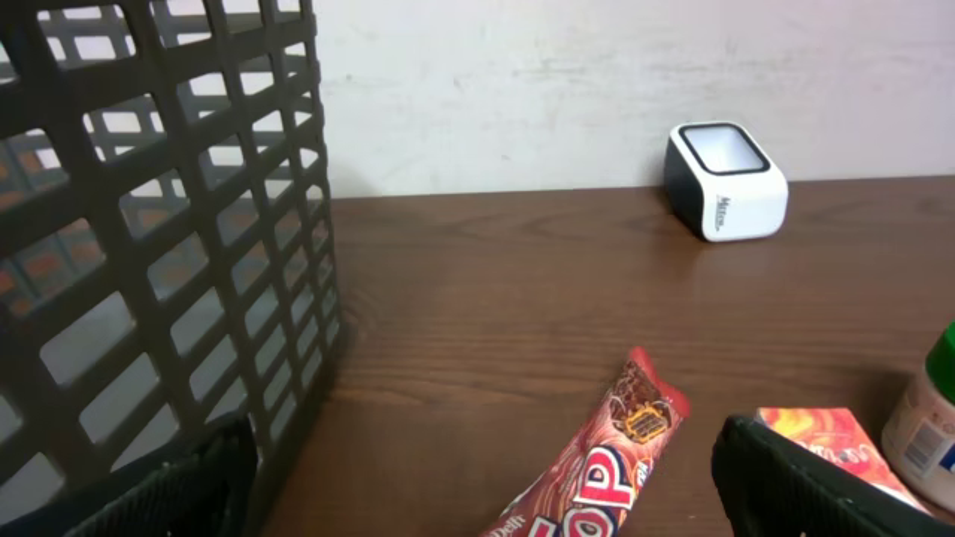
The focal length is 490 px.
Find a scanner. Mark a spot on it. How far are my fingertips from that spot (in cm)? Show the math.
Where the fingertips would meet: at (476, 440), depth ≈ 9.5 cm
Scanner: at (725, 179), depth ≈ 45.7 cm
Forward = object depth - fingertip depth = 45.7 - 9.5 = 36.2 cm
Right of the fingertips ≈ 23.3 cm
Down from the fingertips ≈ -11.8 cm
Total distance = √(forward² + right² + down²) = √(36.2² + 23.3² + (-11.8)²) = 44.6 cm
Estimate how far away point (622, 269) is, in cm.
44.6
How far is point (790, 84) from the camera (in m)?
0.542
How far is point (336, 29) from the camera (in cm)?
51.3
